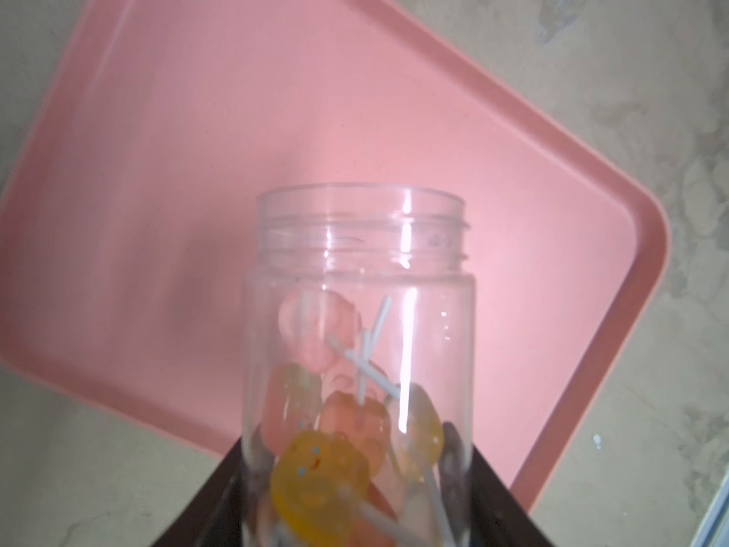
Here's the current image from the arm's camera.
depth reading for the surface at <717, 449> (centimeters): 21
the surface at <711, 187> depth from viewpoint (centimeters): 19
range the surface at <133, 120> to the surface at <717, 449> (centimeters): 39
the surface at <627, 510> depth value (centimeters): 21
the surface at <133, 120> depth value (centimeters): 14
